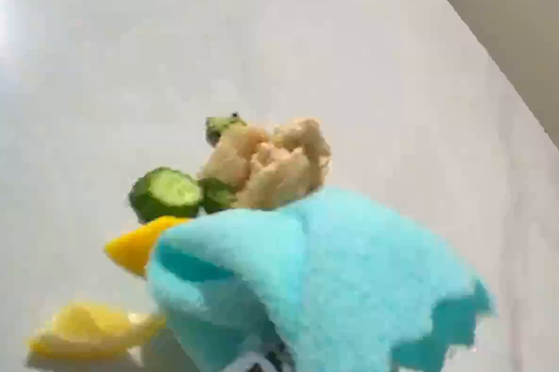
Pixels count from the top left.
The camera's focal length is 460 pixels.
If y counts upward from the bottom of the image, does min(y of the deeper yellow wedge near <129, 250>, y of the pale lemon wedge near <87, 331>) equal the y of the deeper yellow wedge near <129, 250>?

no

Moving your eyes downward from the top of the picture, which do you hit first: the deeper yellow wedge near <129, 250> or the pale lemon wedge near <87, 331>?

the deeper yellow wedge

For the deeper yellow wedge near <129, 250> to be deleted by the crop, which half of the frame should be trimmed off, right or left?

left

